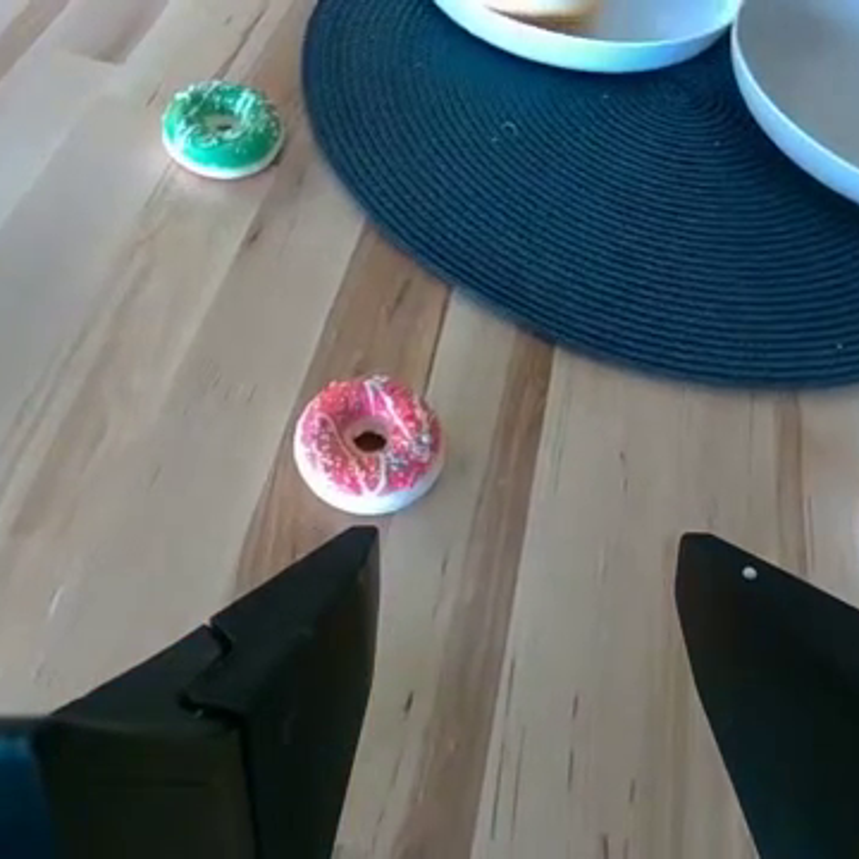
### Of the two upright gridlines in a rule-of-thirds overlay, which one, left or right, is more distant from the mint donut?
right

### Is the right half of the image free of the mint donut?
yes

